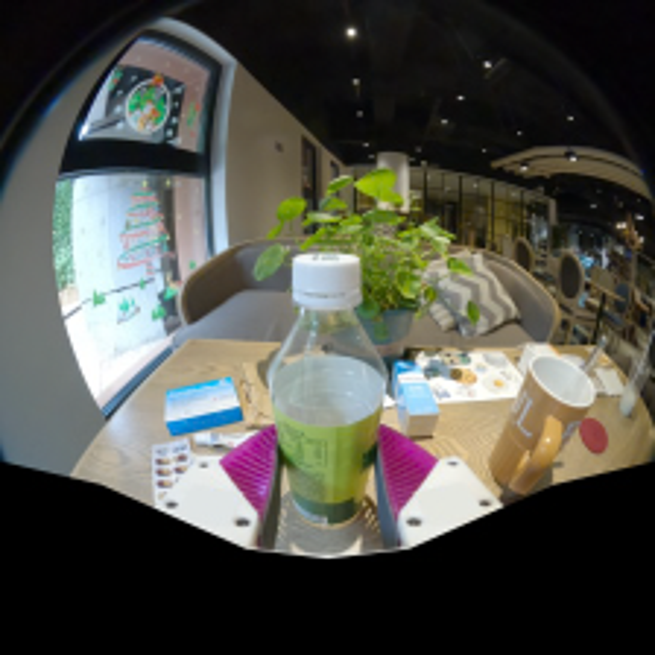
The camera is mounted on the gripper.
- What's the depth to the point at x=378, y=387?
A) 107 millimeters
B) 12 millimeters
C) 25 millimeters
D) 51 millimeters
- A
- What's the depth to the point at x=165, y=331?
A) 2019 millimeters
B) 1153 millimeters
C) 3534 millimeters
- B
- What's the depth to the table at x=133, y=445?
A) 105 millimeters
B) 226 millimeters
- B
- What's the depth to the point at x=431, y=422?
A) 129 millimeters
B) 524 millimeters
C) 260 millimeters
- C
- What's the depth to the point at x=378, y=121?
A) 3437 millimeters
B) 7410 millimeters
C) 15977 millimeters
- A
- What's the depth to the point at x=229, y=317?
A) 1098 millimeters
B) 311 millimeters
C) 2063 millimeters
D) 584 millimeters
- A
